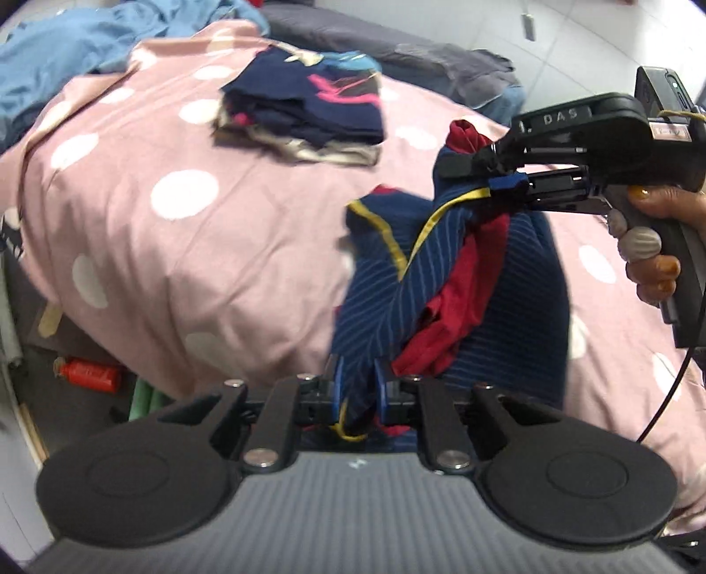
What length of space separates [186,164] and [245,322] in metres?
0.194

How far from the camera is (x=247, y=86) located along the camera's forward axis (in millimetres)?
309

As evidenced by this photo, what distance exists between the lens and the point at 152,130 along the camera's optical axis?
322mm

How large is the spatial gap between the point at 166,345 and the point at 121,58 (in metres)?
0.483

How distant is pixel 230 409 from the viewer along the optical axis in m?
0.078

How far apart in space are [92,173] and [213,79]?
30.9 cm

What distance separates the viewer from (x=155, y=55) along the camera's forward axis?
46.4 centimetres

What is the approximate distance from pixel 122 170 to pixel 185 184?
0.279 feet

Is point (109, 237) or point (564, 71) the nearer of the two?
point (109, 237)

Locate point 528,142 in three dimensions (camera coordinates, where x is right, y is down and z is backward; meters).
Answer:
(0.090, -0.075, -0.143)

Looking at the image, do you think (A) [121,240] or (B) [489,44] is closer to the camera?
(A) [121,240]

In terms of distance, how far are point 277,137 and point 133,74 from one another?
1.343 feet

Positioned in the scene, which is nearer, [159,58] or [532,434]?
[532,434]

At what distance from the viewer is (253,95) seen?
308mm

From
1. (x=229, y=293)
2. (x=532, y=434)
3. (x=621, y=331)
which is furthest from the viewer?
(x=621, y=331)

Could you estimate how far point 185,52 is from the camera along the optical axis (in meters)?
0.505

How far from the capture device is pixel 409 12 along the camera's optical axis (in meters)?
1.336

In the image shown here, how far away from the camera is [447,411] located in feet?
0.260

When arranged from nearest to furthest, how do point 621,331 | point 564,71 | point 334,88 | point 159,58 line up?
point 621,331 → point 334,88 → point 159,58 → point 564,71

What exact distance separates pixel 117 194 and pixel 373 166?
0.968 feet

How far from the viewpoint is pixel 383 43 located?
0.923 meters

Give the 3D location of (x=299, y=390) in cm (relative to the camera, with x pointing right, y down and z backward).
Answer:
(-1.7, 3.2, -9.6)

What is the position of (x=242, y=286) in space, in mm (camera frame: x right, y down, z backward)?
(-86, 0, -240)
